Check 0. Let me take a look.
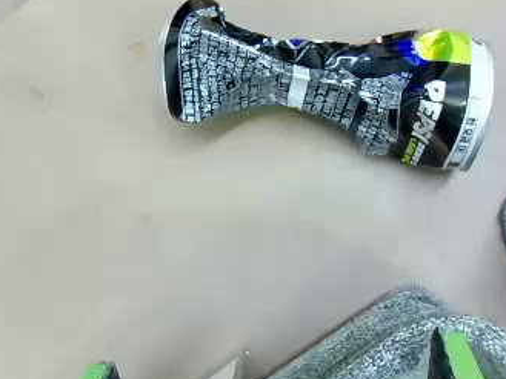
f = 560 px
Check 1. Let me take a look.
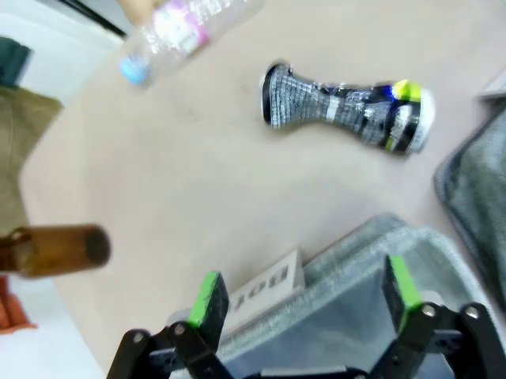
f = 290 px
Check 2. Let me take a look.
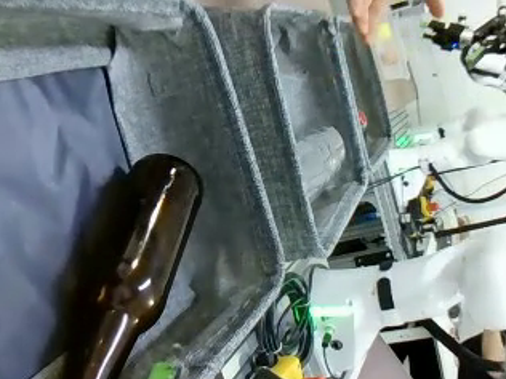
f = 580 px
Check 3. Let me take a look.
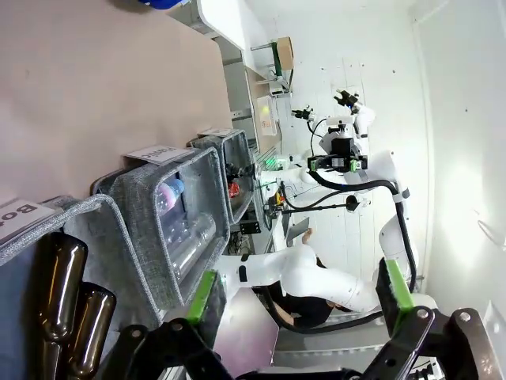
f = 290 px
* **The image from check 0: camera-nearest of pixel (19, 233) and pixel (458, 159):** pixel (458, 159)
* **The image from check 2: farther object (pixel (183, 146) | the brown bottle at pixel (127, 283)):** pixel (183, 146)
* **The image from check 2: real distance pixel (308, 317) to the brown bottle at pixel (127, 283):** 71 centimetres
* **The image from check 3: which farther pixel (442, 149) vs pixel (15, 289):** pixel (442, 149)
